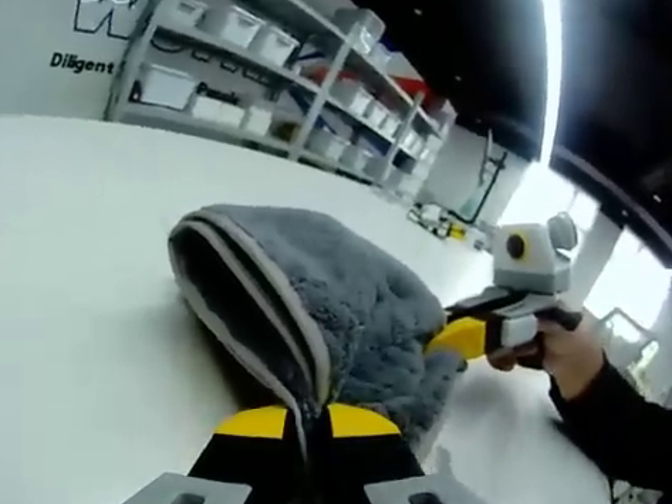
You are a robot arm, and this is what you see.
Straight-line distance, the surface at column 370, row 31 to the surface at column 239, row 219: 3.1 m.
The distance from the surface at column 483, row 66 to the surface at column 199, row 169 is 3.9 m.
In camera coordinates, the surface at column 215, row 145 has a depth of 0.8 m.
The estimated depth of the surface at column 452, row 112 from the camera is 4.8 m.
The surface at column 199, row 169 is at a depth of 0.5 m.
